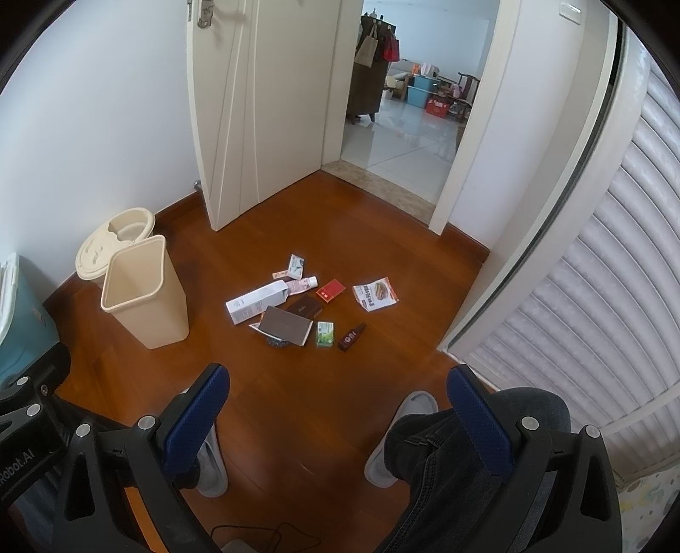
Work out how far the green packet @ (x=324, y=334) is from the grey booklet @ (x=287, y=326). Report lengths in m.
About 0.122 meters

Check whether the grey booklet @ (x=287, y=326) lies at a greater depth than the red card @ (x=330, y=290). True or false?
False

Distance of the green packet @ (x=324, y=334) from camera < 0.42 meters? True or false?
False

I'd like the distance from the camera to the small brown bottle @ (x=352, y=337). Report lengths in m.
About 0.762 meters

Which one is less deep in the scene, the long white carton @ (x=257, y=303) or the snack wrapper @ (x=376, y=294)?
The long white carton

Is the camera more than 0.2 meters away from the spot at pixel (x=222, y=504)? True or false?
True

